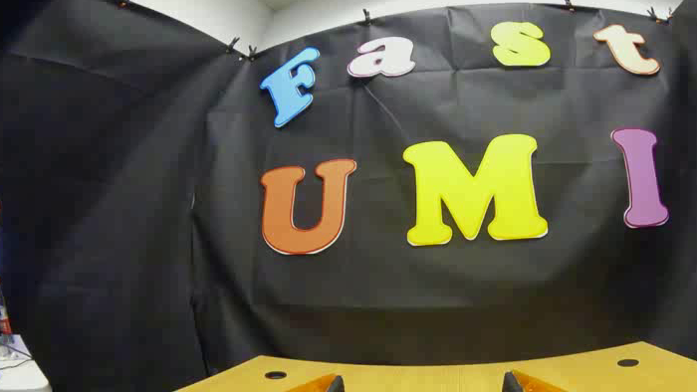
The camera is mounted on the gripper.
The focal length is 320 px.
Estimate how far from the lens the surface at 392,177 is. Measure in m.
It's roughly 0.763 m from the lens.
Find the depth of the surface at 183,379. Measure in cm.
The camera is 68.8 cm from the surface at 183,379.
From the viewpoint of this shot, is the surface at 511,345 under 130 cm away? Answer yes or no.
Yes.
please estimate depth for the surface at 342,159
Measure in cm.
Approximately 81.5 cm.
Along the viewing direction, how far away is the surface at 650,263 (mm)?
The surface at 650,263 sits about 465 mm away.
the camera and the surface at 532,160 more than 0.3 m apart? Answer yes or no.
Yes.
